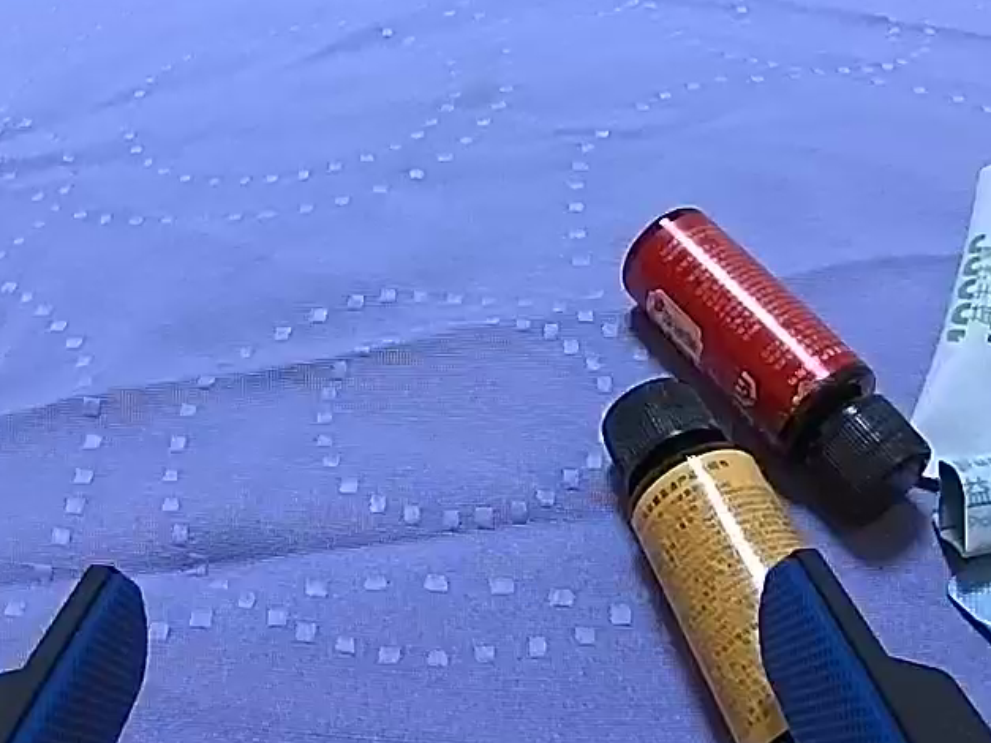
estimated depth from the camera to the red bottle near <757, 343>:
0.17 meters
